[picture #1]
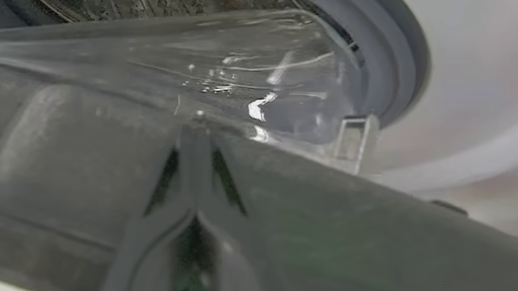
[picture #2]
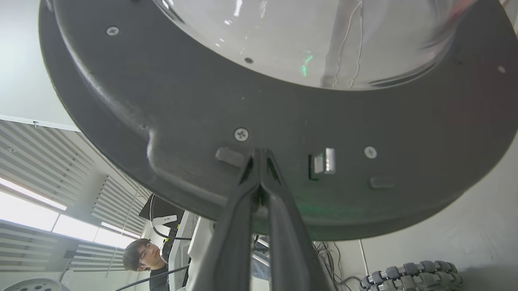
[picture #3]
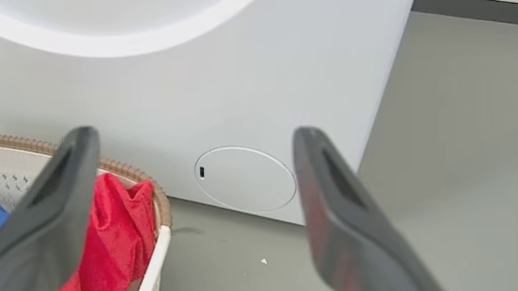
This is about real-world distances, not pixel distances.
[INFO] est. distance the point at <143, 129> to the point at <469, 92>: 577 millimeters
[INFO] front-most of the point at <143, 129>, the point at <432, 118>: The point at <143, 129>
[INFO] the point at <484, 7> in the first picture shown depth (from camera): 237 millimeters
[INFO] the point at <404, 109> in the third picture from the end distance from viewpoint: 349 millimeters
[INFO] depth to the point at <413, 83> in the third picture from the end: 316 millimeters
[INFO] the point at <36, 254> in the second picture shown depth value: 2134 millimeters
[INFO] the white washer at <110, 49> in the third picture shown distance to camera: 459 millimeters
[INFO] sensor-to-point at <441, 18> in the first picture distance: 251 millimeters
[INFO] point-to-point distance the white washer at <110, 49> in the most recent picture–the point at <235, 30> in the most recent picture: 130 millimeters
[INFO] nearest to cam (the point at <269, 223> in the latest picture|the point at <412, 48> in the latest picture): The point at <269, 223> in the latest picture
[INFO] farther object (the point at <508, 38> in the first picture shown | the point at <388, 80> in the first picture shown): The point at <388, 80> in the first picture shown
